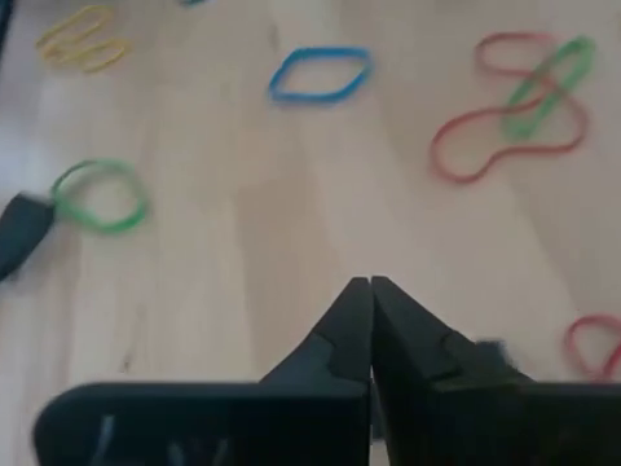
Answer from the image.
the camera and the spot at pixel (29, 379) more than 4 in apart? yes
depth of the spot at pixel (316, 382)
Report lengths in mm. The camera is 58 mm from the spot at pixel (316, 382).
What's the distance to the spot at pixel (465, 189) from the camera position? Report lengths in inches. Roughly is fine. Around 8 in.
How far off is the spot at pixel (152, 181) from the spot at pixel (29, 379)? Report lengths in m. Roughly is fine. Just about 0.12 m.
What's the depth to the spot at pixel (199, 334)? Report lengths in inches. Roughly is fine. It's about 8 in away.
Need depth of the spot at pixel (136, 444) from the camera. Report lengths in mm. Around 35 mm.
